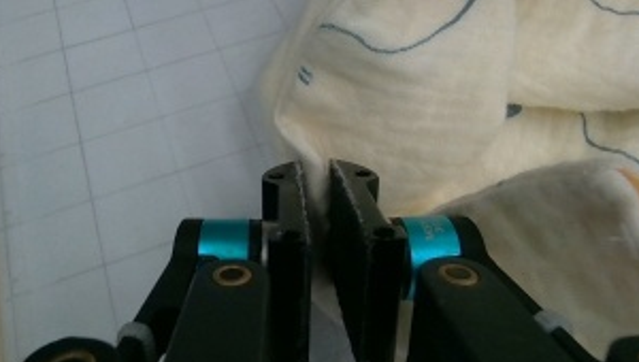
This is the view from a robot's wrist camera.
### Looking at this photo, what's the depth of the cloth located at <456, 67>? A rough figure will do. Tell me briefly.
Somewhere near 13 centimeters.

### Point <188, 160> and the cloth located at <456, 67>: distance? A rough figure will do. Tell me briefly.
About 8 centimeters.

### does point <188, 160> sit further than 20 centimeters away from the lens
Nope

